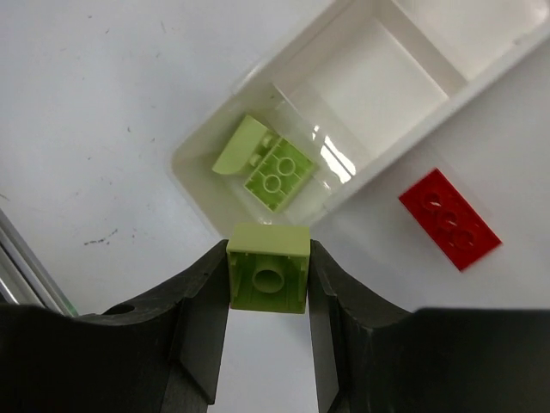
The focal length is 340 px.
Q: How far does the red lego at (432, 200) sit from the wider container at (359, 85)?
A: The distance is about 9.7 centimeters.
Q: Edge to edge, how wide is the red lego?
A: Roughly 3.2 centimeters.
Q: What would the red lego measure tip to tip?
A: I make the red lego about 6.2 centimeters.
